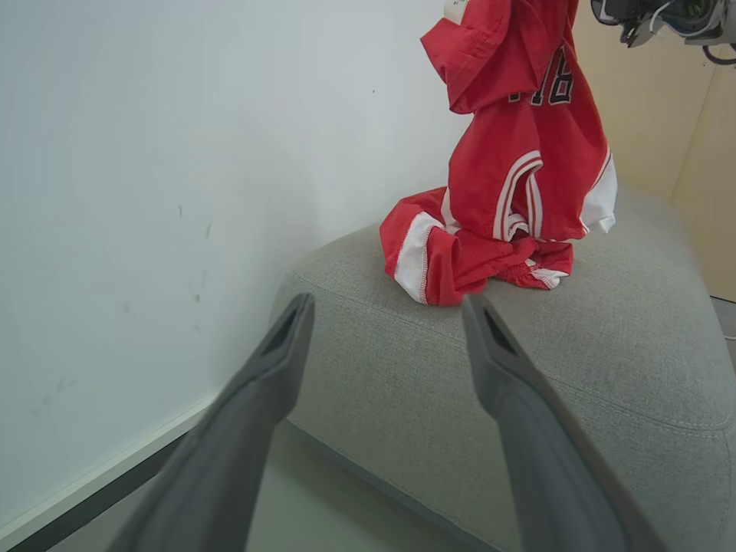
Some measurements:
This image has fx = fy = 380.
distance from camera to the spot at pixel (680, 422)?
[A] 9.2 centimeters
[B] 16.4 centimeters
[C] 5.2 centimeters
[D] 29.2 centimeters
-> D
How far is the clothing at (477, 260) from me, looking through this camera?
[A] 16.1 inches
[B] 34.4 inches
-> A
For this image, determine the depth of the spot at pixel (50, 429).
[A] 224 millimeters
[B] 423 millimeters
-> B
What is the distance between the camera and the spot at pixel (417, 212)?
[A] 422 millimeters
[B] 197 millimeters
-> A
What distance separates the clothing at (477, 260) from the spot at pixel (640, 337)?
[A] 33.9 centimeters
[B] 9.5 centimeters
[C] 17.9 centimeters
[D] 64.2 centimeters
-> C
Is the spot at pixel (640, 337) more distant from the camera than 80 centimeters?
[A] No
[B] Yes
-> A
